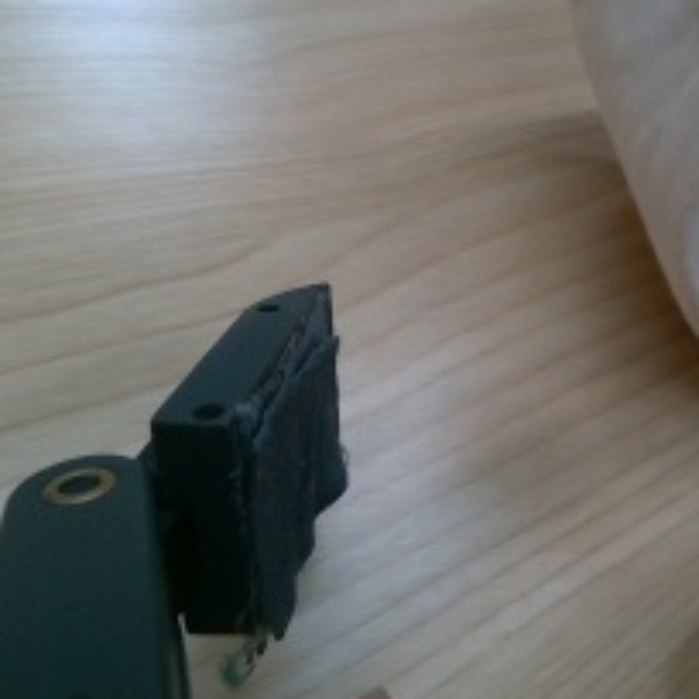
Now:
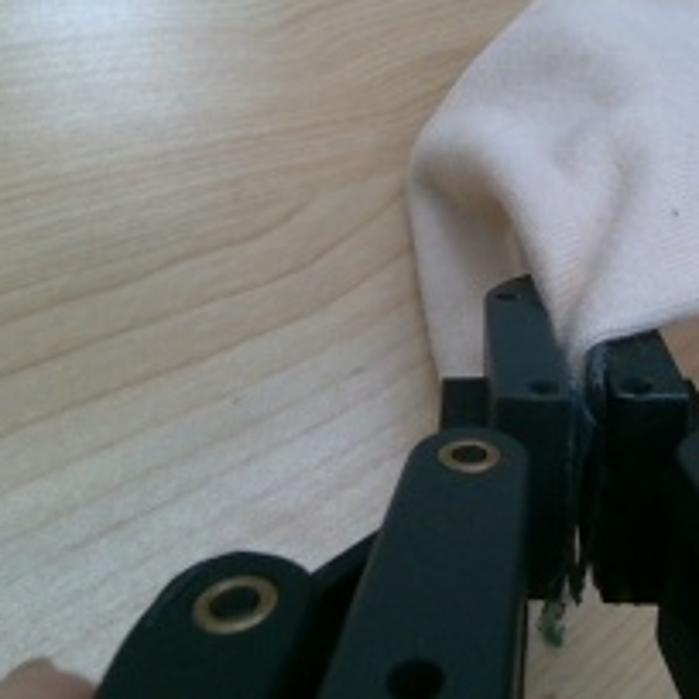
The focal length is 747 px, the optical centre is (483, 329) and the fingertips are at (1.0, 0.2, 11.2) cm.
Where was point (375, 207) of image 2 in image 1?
[337, 251]
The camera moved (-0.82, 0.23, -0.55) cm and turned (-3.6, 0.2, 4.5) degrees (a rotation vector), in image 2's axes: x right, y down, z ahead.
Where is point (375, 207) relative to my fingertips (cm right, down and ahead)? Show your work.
In image 1: (337, 251)
Lens distortion: small
With the camera's turn undone = (337, 251) rotated by (3.6, -0.2, -4.5) degrees = (326, 215)
Disparity in x = 326 - 375 = -49 px
Pixels from centre = 326 - 483 = -157 px
Depth = (focal length * move right - pixels from centre * move ahead) / disparity = (747 * (-0.82) - (-157) * (-0.55)) / (-49) = (-612.54 - 86.35) / (-49) = -698.89 / (-49) = 14.3 cm
Right of the camera = (x - centre x) * depth / focal length = (375 - 483) * 14.3 / 747 = -2.1 cm
Down from the camera = (y - centre y) * depth / focal length = (207 - 329) * 14.3 / 747 = -2.3 cm
From the fingertips = (right, down, depth) - fingertips = (-2.1, -2.3, 14.3) - (1.0, 0.2, 11.2) = (-3.1, -2.5, 3.1) cm
If I closed now, would that point be between the fingertips? no
